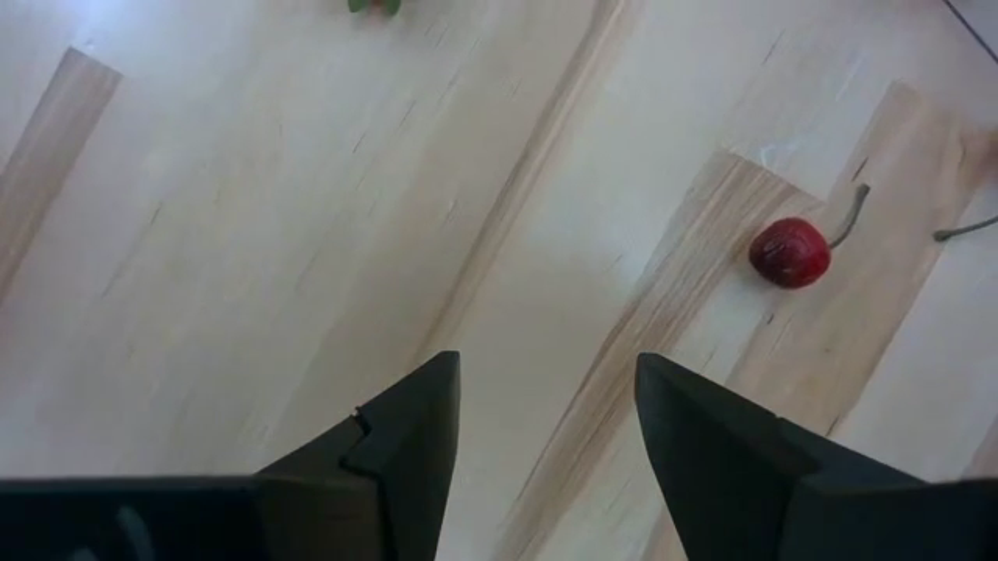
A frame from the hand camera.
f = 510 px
> Where in the image do you see a red cherry, and how far from the camera (in centimeters)? Don't guess: give "missing" if it isn't shown.
788,248, 15.9 centimetres
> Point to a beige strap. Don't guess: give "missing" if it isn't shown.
missing
